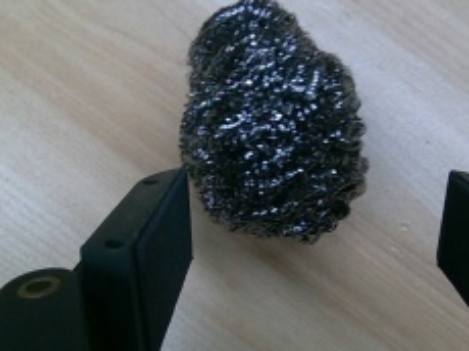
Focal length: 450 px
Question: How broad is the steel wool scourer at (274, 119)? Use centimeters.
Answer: Approximately 4.8 cm.

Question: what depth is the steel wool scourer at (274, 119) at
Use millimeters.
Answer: Close to 107 mm.

